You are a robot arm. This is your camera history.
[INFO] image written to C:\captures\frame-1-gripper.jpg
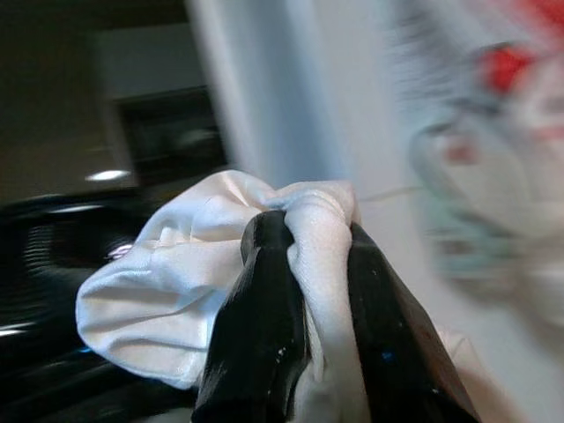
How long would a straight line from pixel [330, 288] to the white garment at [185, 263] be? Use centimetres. 6 cm
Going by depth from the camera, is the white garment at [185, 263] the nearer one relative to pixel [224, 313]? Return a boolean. false
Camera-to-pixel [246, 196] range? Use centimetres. 12 cm
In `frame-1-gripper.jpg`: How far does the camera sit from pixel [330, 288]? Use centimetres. 6 cm
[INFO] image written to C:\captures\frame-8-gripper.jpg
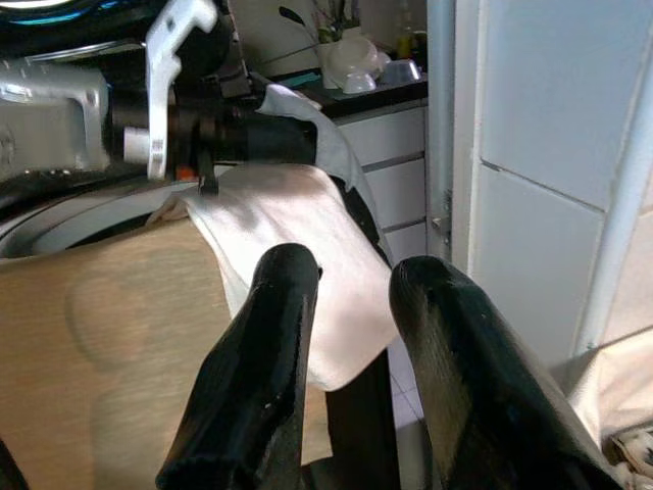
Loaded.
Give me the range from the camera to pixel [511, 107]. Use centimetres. 29 cm
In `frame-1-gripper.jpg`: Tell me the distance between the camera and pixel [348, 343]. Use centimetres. 6 cm
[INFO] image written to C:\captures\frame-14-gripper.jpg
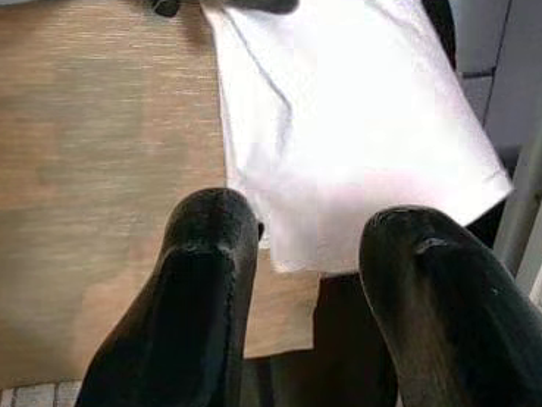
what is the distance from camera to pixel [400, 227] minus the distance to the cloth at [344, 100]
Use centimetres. -25 cm
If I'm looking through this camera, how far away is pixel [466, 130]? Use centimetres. 35 cm
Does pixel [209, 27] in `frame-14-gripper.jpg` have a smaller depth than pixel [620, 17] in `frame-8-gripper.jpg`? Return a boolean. false
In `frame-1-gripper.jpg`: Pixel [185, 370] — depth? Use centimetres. 11 cm
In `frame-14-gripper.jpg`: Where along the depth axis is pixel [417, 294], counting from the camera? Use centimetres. 8 cm
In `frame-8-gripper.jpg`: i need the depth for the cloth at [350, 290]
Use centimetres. 38 cm
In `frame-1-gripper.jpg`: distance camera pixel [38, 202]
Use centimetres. 84 cm
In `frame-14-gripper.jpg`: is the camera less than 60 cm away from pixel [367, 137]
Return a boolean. true
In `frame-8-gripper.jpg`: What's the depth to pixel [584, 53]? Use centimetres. 23 cm
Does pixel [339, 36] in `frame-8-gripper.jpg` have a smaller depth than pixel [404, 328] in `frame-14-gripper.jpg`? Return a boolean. false
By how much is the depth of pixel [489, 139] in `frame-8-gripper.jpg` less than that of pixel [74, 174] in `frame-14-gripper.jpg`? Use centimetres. 6 cm
